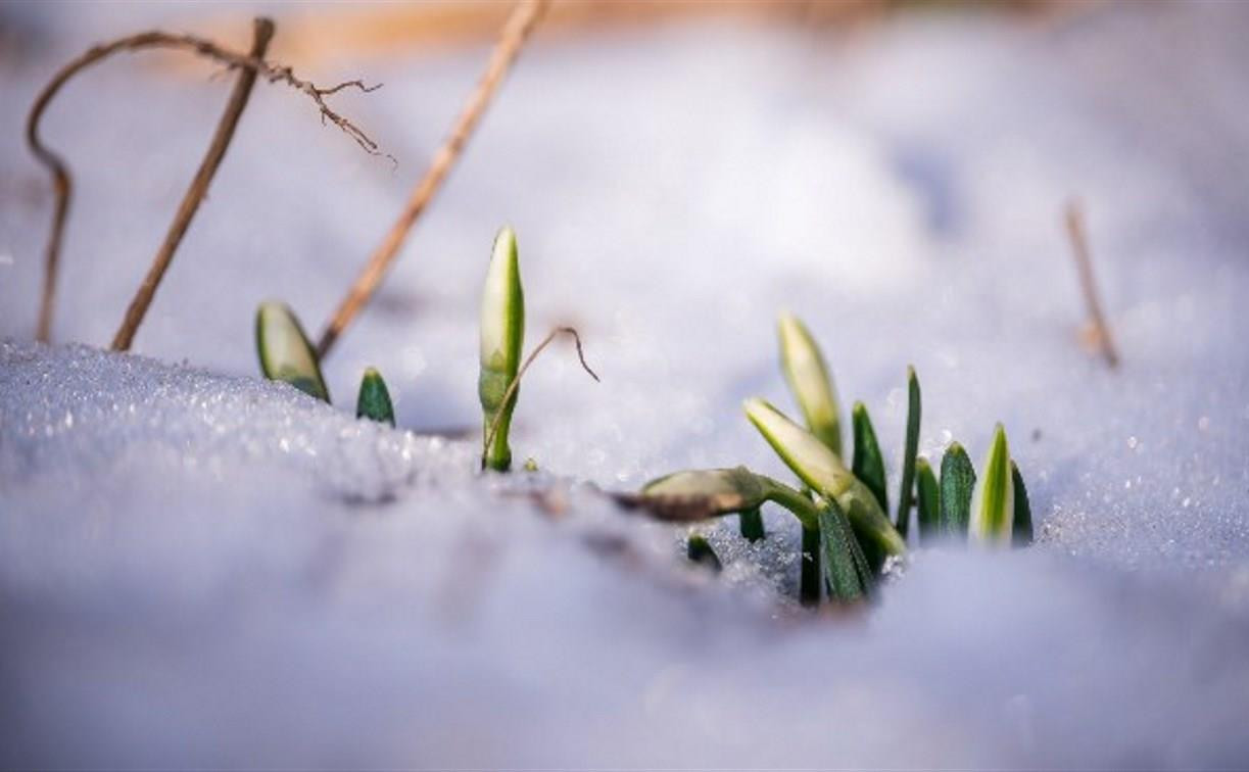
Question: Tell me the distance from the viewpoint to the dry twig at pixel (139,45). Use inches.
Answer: 14.5

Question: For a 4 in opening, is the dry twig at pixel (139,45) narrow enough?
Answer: yes

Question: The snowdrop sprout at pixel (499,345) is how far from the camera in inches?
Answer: 13.2

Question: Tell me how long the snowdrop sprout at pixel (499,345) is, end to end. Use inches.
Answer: 1.6

